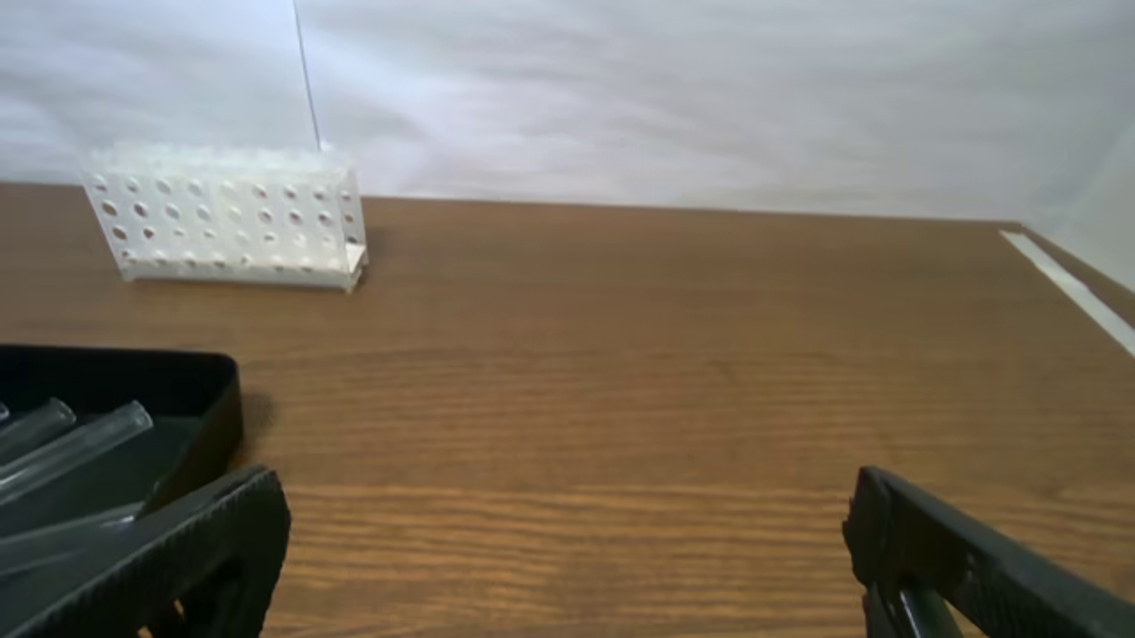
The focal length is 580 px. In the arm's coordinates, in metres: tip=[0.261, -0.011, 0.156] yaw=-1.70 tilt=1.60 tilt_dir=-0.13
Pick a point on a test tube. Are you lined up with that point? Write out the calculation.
Test tube: at (96, 436)
Going straight down, the gripper lands: below the image
Offset right in the image: about -0.257 m
Offset up in the image: about 0.145 m
Image right, in the arm's axes = (cos(yaw), sin(yaw)) = (cos(-1.70), sin(-1.70)) = (-0.129, -0.992)
Image up, in the arm's axes = (-sin(yaw), cos(yaw)) = (0.992, -0.129)
Move = offset right * image right + offset up * image up = -0.257 * (-0.129, -0.992) + 0.145 * (0.992, -0.129) = (0.177, 0.236) m
New position = tip + move = (0.261, -0.011) + (0.177, 0.236) = (0.438, 0.225) m
Length of the move = sqrt(0.177^2 + 0.236^2) = 0.295 m
Lined up (within 0.02 m)? 0.295 >= 0.02, so no
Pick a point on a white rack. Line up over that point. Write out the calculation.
White rack: at (215, 213)
Going straight down, the gripper lands: below the image
Offset right in the image: about -0.273 m
Offset up in the image: about 0.313 m
Image right, in the arm's axes = (cos(yaw), sin(yaw)) = (cos(-1.70), sin(-1.70)) = (-0.129, -0.992)
Image up, in the arm's axes = (-sin(yaw), cos(yaw)) = (0.992, -0.129)
Move = offset right * image right + offset up * image up = -0.273 * (-0.129, -0.992) + 0.313 * (0.992, -0.129) = (0.346, 0.230) m
New position = tip + move = (0.261, -0.011) + (0.346, 0.230) = (0.607, 0.219) m
Length of the move = sqrt(0.346^2 + 0.230^2) = 0.415 m
Lined up already (within 0.02 m)? 0.415 >= 0.02, so no
